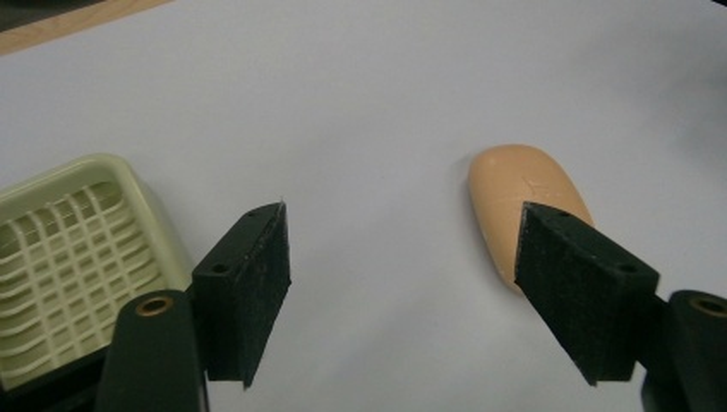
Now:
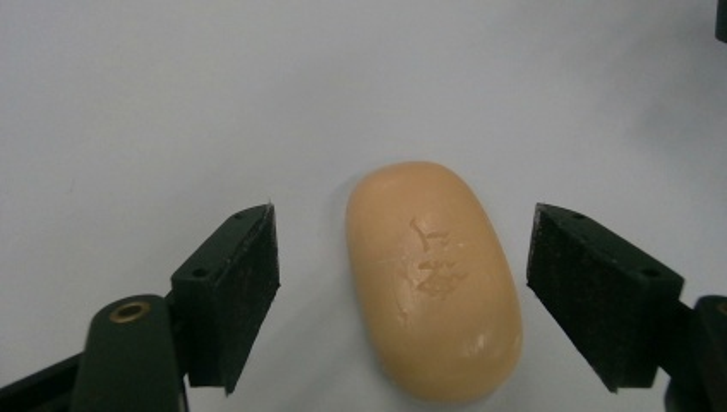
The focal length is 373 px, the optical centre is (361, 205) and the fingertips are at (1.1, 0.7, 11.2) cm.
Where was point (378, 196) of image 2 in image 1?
[492, 166]
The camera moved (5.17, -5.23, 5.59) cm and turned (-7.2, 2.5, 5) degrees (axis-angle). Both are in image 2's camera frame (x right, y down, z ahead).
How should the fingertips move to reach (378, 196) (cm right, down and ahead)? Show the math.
In image 1: (492, 166)
Lens distortion: small
Without the rotation = (492, 166) rotated by (7.2, -2.5, -5) degrees = (471, 108)
Shift in x = 471 - 378 = 93 px
Pixels from centre = 471 - 361 = 110 px
Depth = (focal length * move right - pixels from centre * move ahead) / shift = (373 * 5.17 - 110 * 5.59) / 93 = (1928.41 - 614.9) / 93 = 1313.51 / 93 = 14.1 cm
Right of the camera = (x - centre x) * depth / focal length = (378 - 361) * 14.1 / 373 = 0.6 cm
Down from the camera = (y - centre y) * depth / focal length = (196 - 205) * 14.1 / 373 = -0.3 cm
Offset = (right, down, depth) - fingertips = (0.6, -0.3, 14.1) - (1.1, 0.7, 11.2) = (-0.5, -1.0, 2.9) cm
Is that point where the fingertips would close? no
